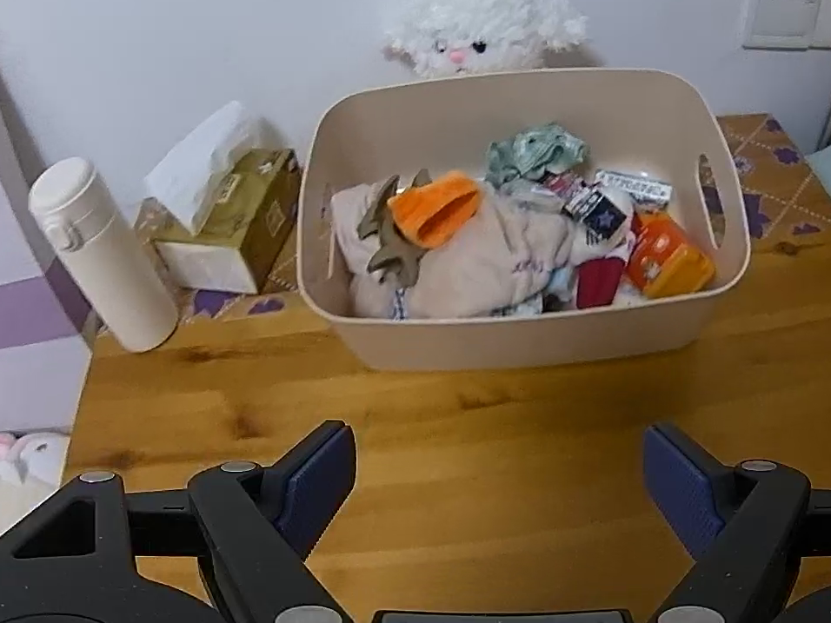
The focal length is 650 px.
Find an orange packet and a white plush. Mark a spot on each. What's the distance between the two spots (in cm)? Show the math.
Orange packet: at (668, 257), depth ≈ 45.8 cm
White plush: at (485, 31), depth ≈ 49.3 cm
Gap across the image ≈ 22.5 cm
Depth gap = 49.3 − 45.8 = 3.5 cm
Distance = √(gap across the image² + depth gap²) = √(22.5² + 3.5²) = 22.8 cm
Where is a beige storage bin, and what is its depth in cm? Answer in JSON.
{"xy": [528, 327], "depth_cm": 38.9}
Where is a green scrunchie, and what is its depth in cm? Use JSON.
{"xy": [536, 149], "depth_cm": 49.1}
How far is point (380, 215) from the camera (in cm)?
44.4
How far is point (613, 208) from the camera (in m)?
0.461
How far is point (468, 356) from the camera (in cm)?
44.2
